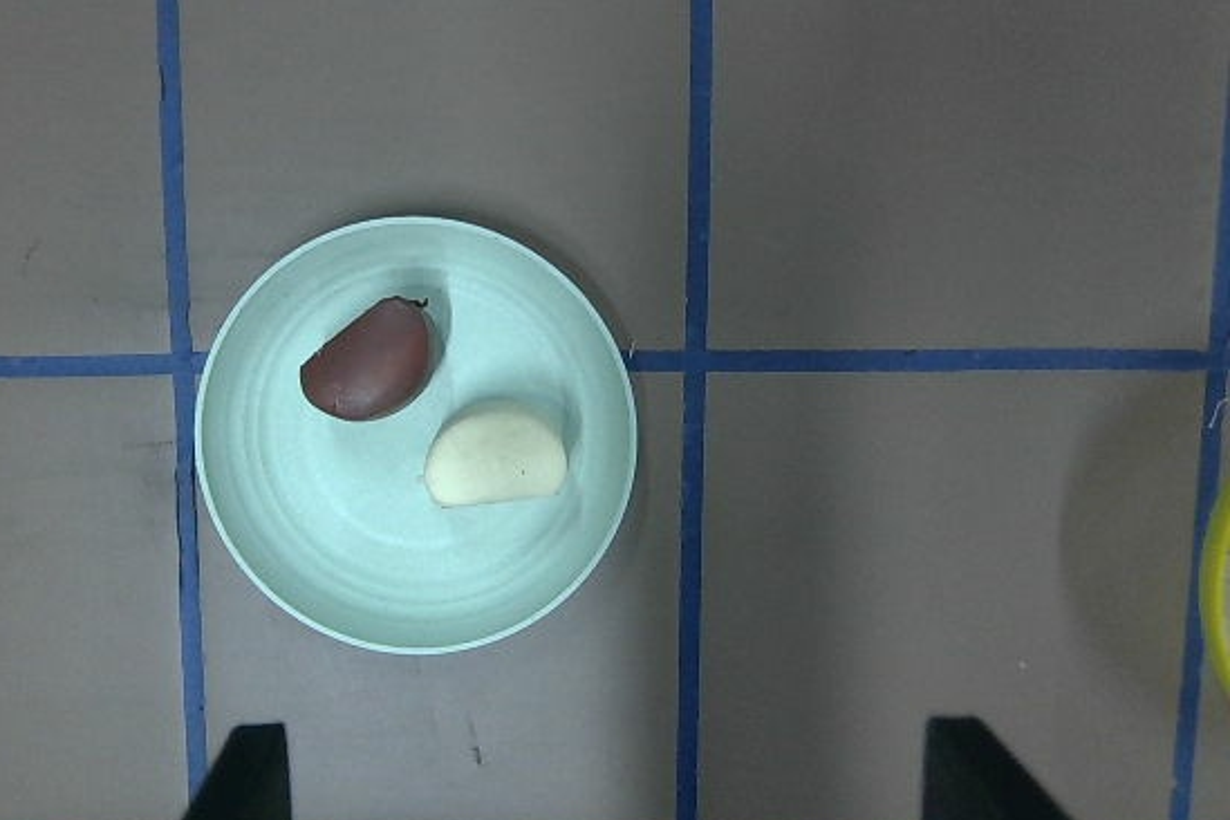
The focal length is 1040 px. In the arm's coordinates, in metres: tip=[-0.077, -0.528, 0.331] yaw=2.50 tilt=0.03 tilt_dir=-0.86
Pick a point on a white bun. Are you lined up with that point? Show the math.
White bun: pixel (496, 458)
Going straight down, the gripper lands at: (567, 426)
Error right in the picture ≈ -0.032 m
Error up in the picture ≈ -0.009 m
Picture right, in the arm's axes = (cos(yaw), sin(yaw)) = (cos(2.50), sin(2.50)) = (-0.801, 0.598)
Picture up, in the arm's axes = (-sin(yaw), cos(yaw)) = (-0.598, -0.801)
Move = error right × picture right + error up × picture up = -0.032 × (-0.801, 0.598) + (-0.009) × (-0.598, -0.801) = (0.031, -0.012) m
Goal = tip + move = (-0.077, -0.528) + (0.031, -0.012) = (-0.046, -0.540) m
Distance to move = √(0.031² + (-0.012)²) = 0.033 m
Lined up (within 0.02 m)? 0.033 ≥ 0.02, so no
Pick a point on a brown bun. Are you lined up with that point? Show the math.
Brown bun: pixel (373, 364)
Going straight down, the gripper lands at: (567, 426)
Error right in the picture ≈ -0.085 m
Error up in the picture ≈ 0.033 m
Picture right, in the arm's axes = (cos(yaw), sin(yaw)) = (cos(2.50), sin(2.50)) = (-0.801, 0.598)
Picture up, in the arm's axes = (-sin(yaw), cos(yaw)) = (-0.598, -0.801)
Move = error right × picture right + error up × picture up = -0.085 × (-0.801, 0.598) + 0.033 × (-0.598, -0.801) = (0.048, -0.077) m
Goal = tip + move = (-0.077, -0.528) + (0.048, -0.077) = (-0.029, -0.605) m
Distance to move = √(0.048² + (-0.077)²) = 0.091 m
Lined up (within 0.02 m)? 0.091 ≥ 0.02, so no
